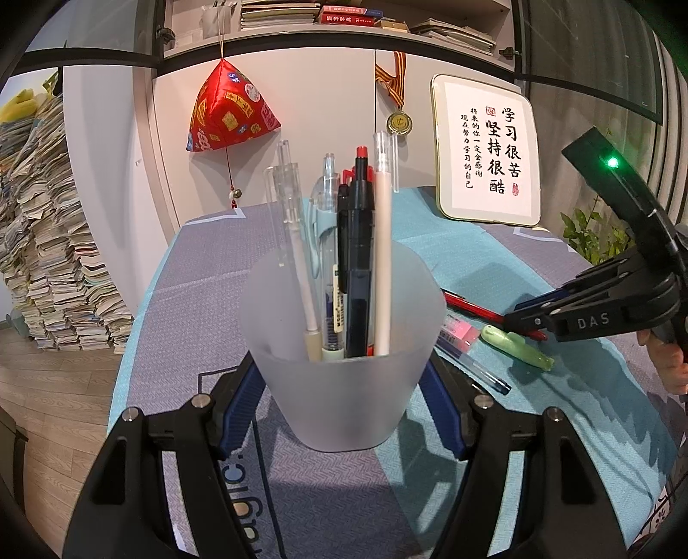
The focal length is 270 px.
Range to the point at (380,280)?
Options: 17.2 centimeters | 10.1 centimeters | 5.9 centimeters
10.1 centimeters
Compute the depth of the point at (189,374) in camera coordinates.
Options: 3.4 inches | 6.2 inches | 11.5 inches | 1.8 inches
6.2 inches
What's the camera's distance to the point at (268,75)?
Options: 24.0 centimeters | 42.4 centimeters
42.4 centimeters
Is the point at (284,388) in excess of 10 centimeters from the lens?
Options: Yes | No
No
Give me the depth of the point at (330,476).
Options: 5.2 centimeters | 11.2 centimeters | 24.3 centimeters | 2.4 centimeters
11.2 centimeters
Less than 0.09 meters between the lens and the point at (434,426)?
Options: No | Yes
No
